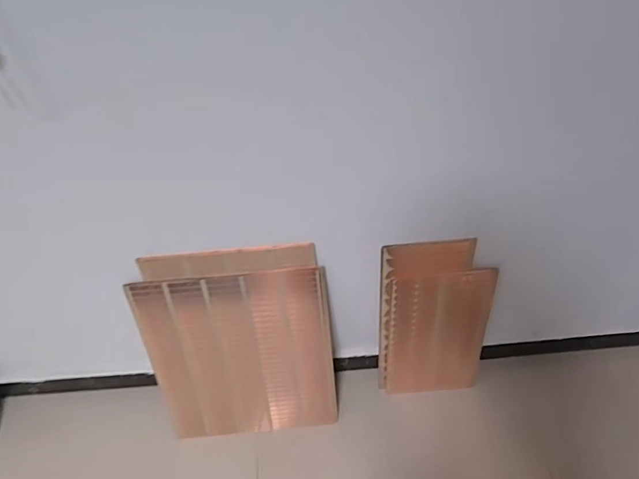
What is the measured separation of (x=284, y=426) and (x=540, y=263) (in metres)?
0.895

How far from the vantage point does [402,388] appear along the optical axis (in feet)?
4.468

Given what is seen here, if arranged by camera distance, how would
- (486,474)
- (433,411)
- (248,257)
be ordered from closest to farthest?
(248,257) → (486,474) → (433,411)

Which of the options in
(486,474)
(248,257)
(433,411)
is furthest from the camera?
(433,411)

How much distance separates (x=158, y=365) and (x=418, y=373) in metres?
0.745

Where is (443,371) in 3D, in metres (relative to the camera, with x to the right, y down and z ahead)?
(0.371, 0.395, 1.316)

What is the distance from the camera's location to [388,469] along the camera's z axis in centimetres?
126.3

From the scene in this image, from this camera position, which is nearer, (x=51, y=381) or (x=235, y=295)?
(x=235, y=295)

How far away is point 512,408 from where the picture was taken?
1361mm

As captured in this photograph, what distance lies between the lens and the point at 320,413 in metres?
1.326

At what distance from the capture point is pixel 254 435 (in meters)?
1.308

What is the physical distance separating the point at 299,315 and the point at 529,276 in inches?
27.68

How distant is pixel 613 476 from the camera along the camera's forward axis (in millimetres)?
1205

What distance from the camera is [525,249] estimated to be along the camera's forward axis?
50.74 inches

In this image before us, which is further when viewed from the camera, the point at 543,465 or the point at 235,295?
the point at 543,465

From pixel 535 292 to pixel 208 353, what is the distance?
0.968 metres

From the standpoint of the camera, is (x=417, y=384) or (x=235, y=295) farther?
(x=417, y=384)

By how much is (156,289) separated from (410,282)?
625 millimetres

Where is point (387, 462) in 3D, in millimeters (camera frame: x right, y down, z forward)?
(196, 648, 1275)

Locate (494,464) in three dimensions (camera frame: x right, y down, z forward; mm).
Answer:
(494, 638, 1241)

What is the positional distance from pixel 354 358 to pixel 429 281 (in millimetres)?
410

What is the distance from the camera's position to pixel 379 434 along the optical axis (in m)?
1.318

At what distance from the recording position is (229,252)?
1.044 metres
